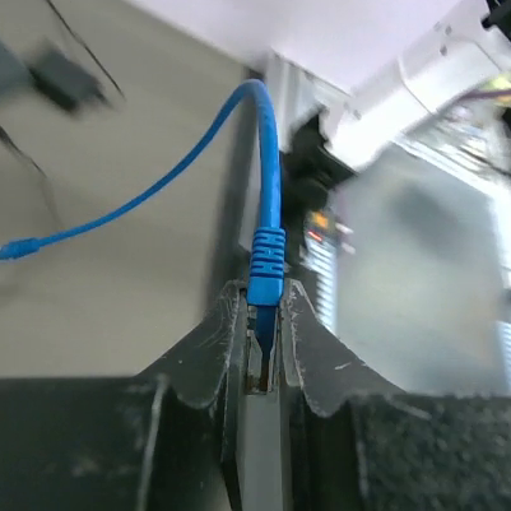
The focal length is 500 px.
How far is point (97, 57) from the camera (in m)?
0.626
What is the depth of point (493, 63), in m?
0.420
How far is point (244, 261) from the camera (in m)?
0.594
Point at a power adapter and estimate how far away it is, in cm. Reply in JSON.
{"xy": [63, 80], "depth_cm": 54.5}
